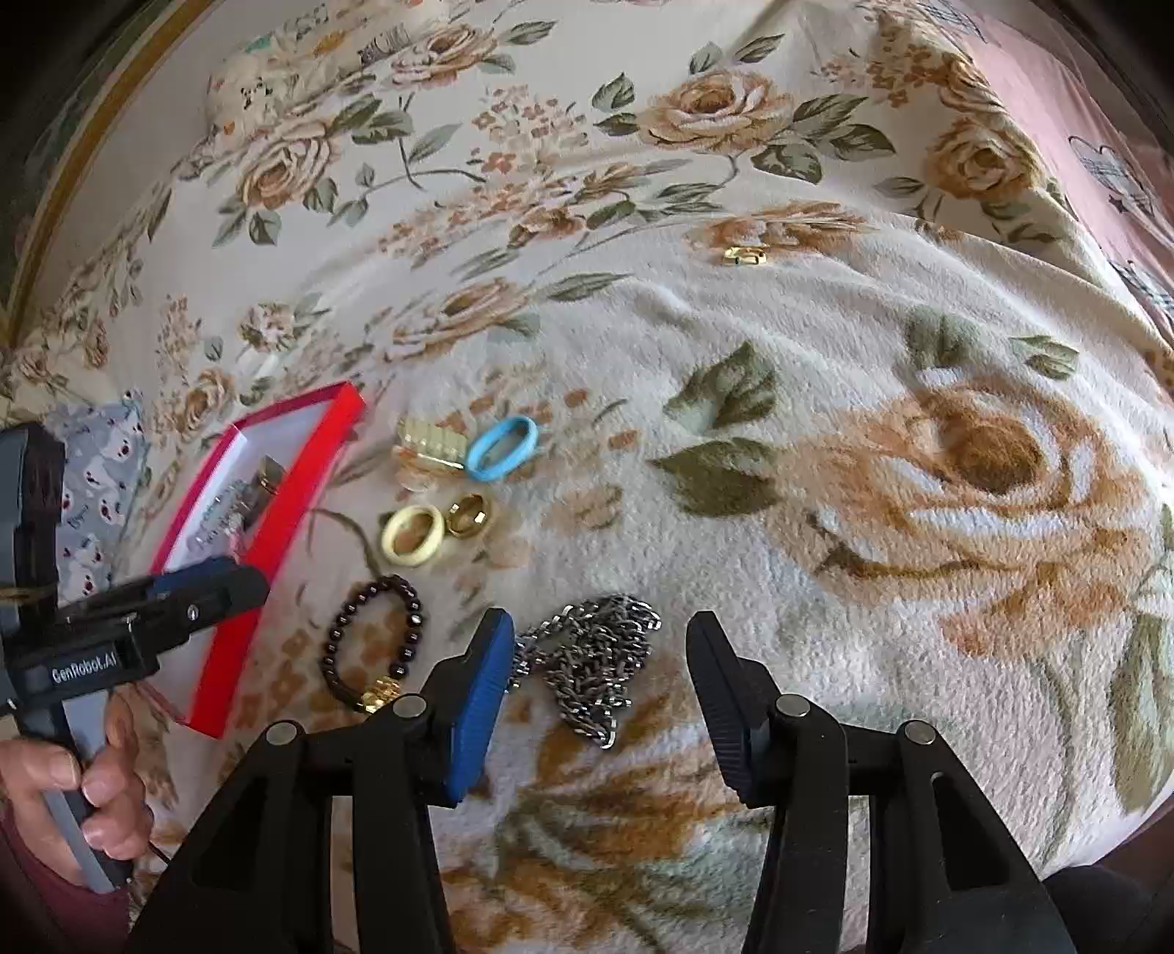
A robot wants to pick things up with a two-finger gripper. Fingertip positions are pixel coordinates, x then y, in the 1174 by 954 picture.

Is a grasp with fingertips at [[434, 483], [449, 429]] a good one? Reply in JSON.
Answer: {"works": true}

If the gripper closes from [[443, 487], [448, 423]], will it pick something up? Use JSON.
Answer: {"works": true}

